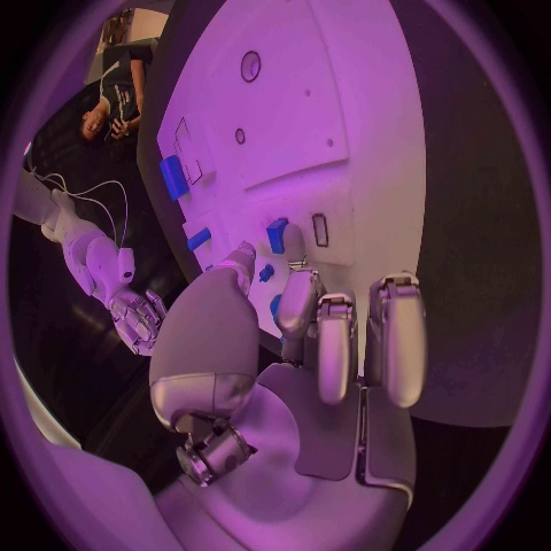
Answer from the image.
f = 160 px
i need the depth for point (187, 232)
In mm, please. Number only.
290
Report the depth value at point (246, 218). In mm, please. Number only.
177
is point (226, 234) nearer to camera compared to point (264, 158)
No
